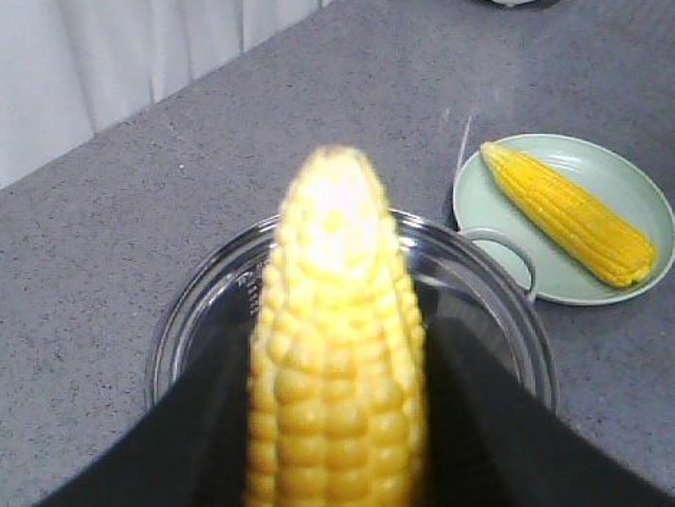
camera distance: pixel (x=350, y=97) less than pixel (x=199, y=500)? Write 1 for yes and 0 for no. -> 0
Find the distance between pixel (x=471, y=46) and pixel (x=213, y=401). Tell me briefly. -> As the crow flies, pixel (x=471, y=46) to pixel (x=213, y=401) is 79.0 cm.
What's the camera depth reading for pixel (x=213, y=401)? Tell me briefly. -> The depth at pixel (x=213, y=401) is 9.0 cm.
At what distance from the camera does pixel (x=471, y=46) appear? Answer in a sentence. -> The distance between the camera and pixel (x=471, y=46) comes out to 81.7 cm.
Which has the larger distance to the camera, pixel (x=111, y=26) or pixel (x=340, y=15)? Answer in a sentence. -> Out of pixel (x=111, y=26) and pixel (x=340, y=15), the one further from the camera is pixel (x=340, y=15).
